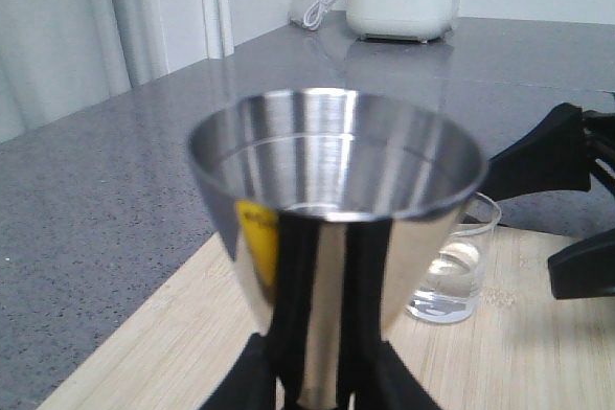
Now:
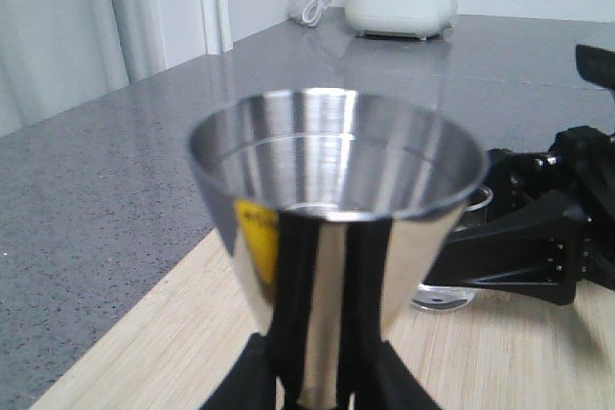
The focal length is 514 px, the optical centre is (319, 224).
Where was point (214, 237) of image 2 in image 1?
[216, 242]
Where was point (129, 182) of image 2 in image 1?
[130, 186]
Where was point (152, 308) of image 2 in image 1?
[153, 312]
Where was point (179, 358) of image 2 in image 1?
[180, 363]
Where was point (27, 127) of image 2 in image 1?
[29, 131]
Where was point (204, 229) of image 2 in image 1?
[205, 233]
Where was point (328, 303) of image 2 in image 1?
moved
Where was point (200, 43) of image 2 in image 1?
[201, 47]
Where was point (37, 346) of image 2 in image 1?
[39, 351]
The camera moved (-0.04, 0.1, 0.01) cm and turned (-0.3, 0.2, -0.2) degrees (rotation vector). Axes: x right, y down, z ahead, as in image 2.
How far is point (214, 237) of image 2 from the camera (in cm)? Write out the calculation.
In image 1: (216, 242)
Lens distortion: small
With the camera's turn undone = (216, 242) rotated by (0.3, -0.2, 0.2) degrees = (214, 239)
Disparity in y = 239 − 237 = 2 px, too small to triangulate
Depth by eye ≈ 34.8 cm
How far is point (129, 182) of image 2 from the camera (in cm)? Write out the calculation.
In image 1: (130, 186)
Lens distortion: small
With the camera's turn undone = (130, 186) rotated by (0.3, -0.2, 0.2) degrees = (128, 183)
Disparity in x = 128 − 129 = -1 px, too small to triangulate
Depth by eye ≈ 46.1 cm
